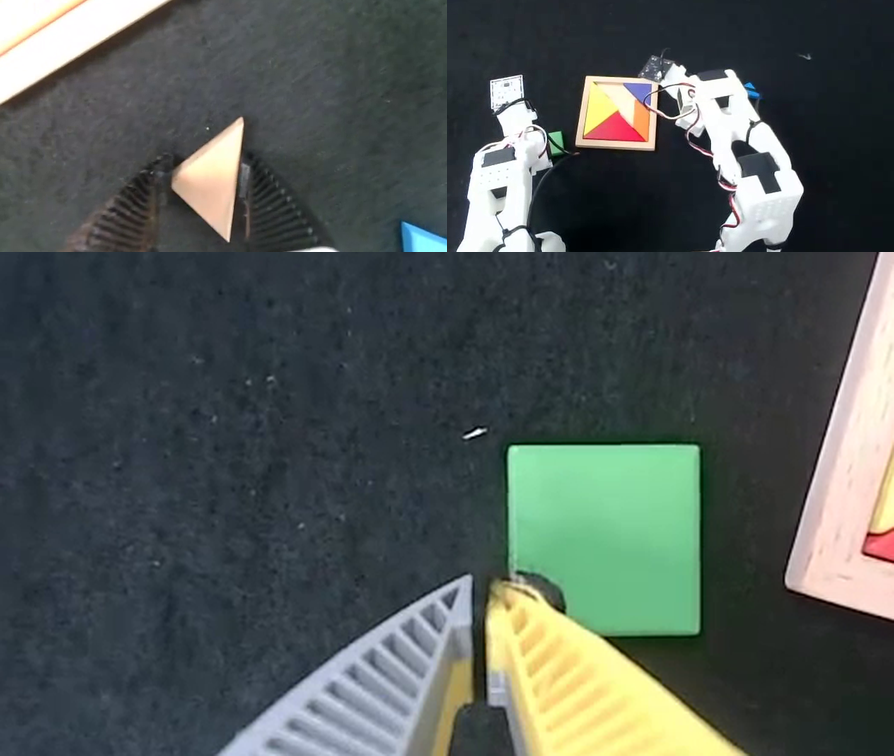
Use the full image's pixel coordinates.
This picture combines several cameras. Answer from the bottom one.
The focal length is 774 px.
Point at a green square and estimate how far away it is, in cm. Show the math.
Position in the image: (604, 534)
Endpoints: (508, 541), (700, 541)
Span in pixels = 700 - 508 = 192 px
Actual span ≈ 3.5 cm
Distance from the camera = focal length × actual span / span in pixels = 774 × 3.5 / 192 = 14.1 cm
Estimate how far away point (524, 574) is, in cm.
14.2
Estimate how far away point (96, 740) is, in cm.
15.1
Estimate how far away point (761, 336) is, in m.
0.151
